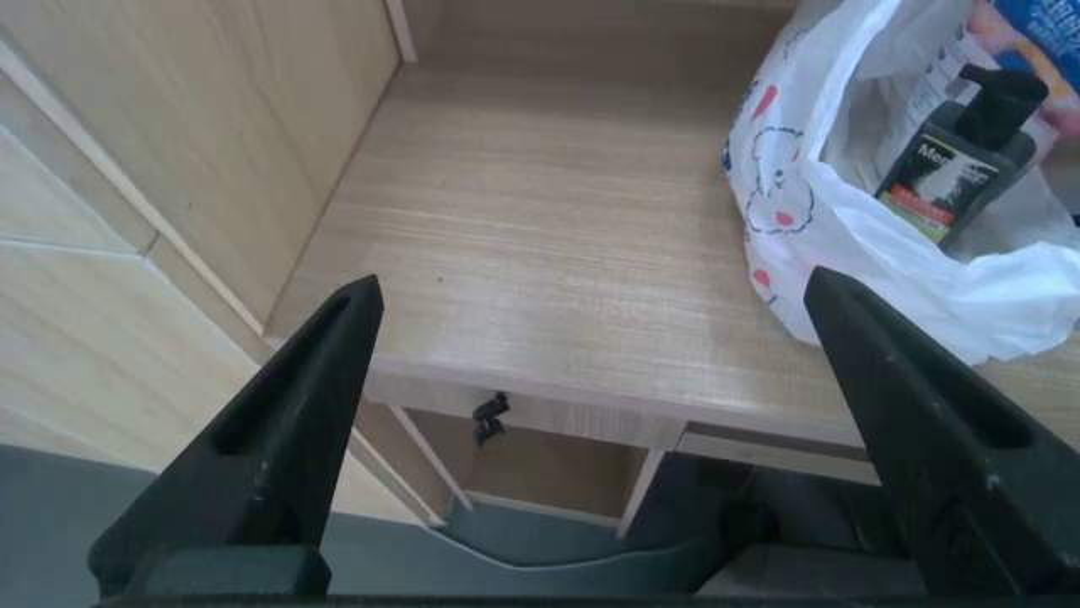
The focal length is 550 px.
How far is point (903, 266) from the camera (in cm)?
24.1
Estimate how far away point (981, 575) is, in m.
0.076
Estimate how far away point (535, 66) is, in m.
0.497
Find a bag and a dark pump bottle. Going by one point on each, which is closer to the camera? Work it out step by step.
Bag: pixel (991, 301), depth: about 22.4 cm
Dark pump bottle: pixel (969, 151), depth: about 30.7 cm
Compare the depths: 22.4 < 30.7
Answer: bag
